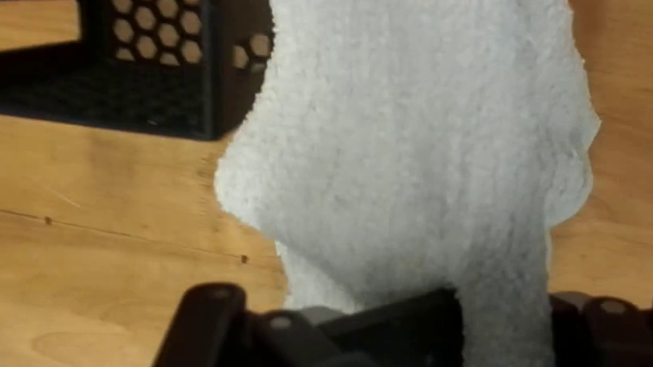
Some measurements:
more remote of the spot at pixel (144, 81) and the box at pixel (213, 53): The spot at pixel (144, 81).
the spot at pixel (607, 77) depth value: 0.34 metres.
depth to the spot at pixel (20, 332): 0.49 metres.
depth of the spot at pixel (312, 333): 0.11 metres.
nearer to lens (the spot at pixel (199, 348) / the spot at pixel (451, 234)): The spot at pixel (199, 348).
